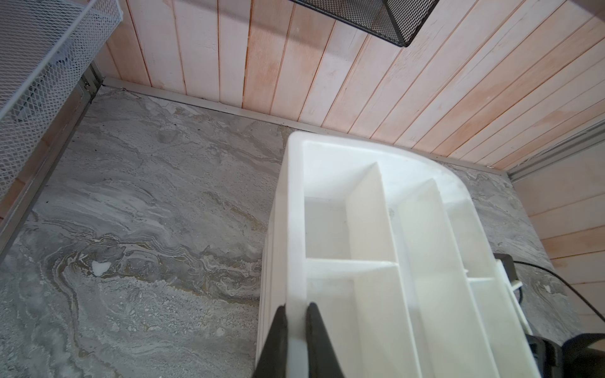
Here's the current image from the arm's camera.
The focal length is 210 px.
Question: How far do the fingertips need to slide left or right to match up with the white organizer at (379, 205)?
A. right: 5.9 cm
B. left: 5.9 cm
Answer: A

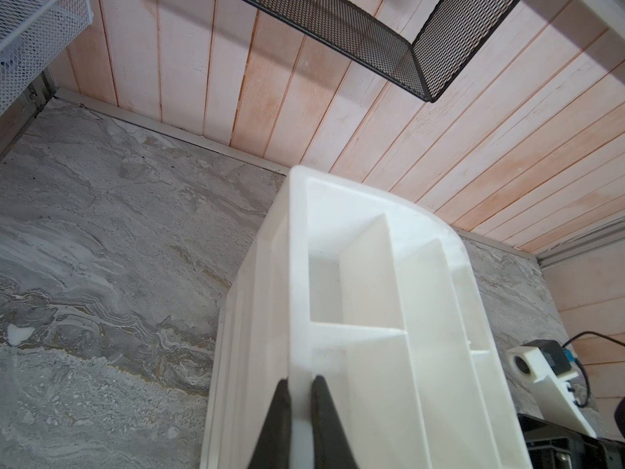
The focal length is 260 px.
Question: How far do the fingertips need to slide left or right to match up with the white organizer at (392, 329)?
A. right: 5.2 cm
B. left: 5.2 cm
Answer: A

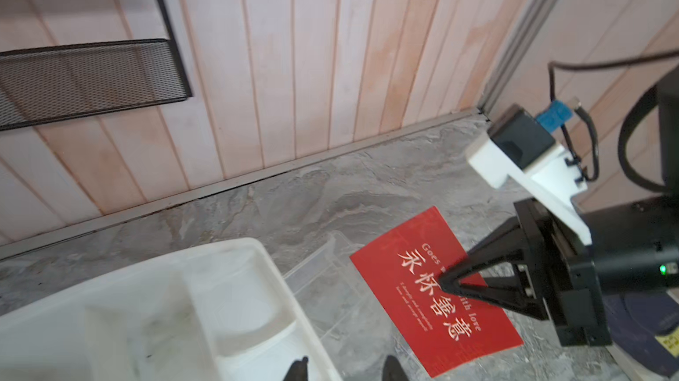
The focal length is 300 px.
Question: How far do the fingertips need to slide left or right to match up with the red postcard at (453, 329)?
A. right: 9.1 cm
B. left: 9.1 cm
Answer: A

